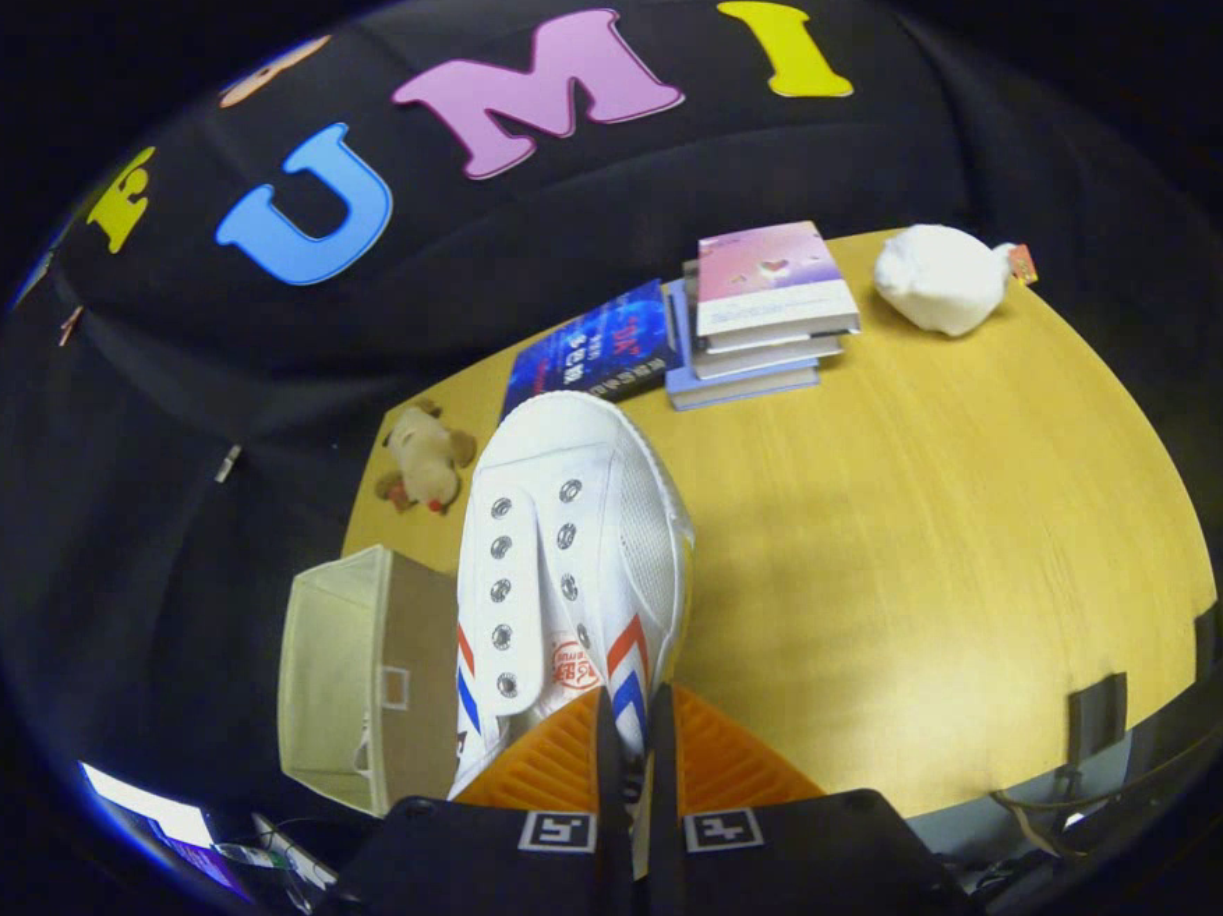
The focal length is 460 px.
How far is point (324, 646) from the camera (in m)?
0.410
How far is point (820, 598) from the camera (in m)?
0.341
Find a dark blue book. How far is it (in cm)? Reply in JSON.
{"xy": [607, 354], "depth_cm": 52.0}
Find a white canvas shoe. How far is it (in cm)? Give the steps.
Pixel: (576, 529)
Edges: (458, 592), (687, 600)
Apparent size = sqrt((687 - 458)**2 + (600 - 592)**2) = 229 px
Actual size ~ 8.0 cm
Distance from the camera = focal length * actual size / apparent size = 460 * 8.0 / 229 = 16.1 cm
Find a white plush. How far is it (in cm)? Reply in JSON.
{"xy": [942, 273], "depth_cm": 31.9}
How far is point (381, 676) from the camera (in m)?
0.289
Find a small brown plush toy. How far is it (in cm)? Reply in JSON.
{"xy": [434, 452], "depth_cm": 62.0}
